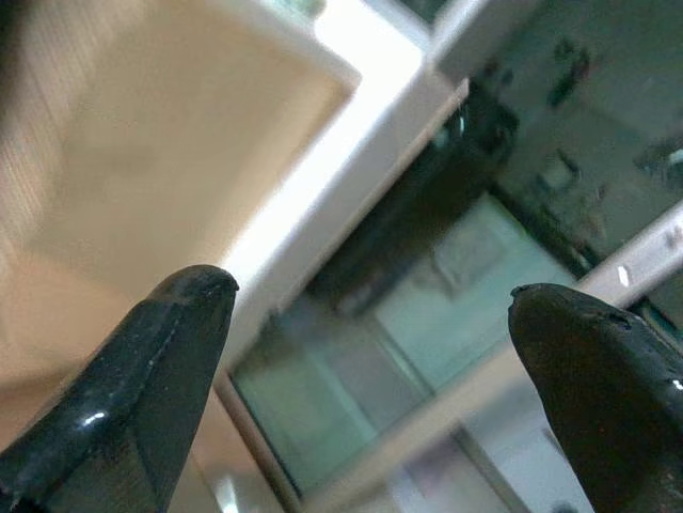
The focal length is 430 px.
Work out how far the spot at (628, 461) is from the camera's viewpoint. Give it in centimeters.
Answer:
about 6.6cm
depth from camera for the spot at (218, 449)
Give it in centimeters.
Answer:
about 86.4cm
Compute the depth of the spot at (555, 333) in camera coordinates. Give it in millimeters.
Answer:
about 86mm
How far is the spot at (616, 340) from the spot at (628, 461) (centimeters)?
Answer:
about 1.8cm
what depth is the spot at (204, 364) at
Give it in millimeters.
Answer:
about 82mm
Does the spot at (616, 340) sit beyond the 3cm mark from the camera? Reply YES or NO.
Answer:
YES
